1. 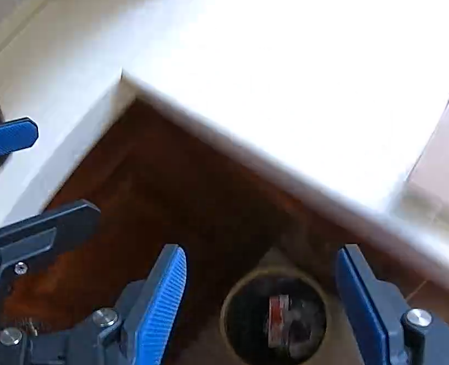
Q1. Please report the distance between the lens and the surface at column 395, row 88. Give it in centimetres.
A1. 21.1 centimetres

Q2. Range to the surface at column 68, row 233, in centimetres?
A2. 11.7 centimetres

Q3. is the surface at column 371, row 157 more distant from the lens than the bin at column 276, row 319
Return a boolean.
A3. False

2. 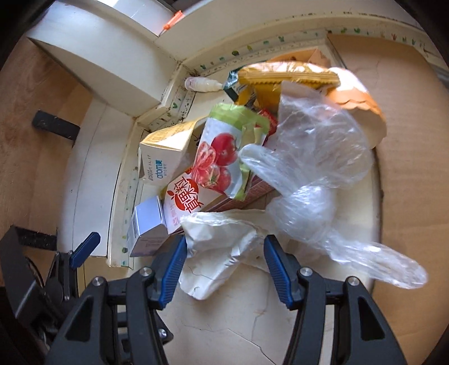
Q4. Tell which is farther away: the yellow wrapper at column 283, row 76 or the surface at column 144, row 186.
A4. The surface at column 144, row 186

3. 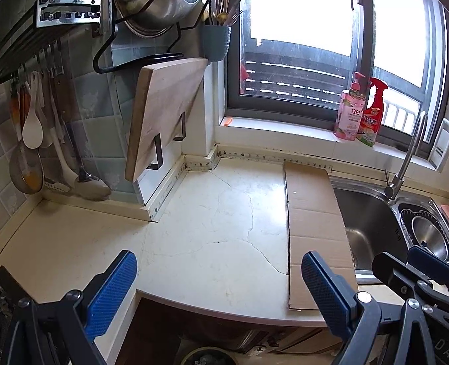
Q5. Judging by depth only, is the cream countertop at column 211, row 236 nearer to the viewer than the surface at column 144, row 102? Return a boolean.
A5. False

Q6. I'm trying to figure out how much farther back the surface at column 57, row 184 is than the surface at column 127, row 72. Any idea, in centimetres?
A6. 12.2 centimetres

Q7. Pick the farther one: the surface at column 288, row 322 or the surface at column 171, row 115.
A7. The surface at column 171, row 115

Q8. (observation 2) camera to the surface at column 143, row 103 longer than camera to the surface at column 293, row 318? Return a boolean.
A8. True

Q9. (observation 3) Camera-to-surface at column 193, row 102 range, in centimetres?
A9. 57.4 centimetres

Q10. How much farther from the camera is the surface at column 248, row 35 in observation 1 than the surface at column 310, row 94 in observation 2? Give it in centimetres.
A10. 21.3 centimetres

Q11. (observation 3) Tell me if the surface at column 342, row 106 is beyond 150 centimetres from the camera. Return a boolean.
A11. False

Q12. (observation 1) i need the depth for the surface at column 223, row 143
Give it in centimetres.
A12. 26.1 centimetres

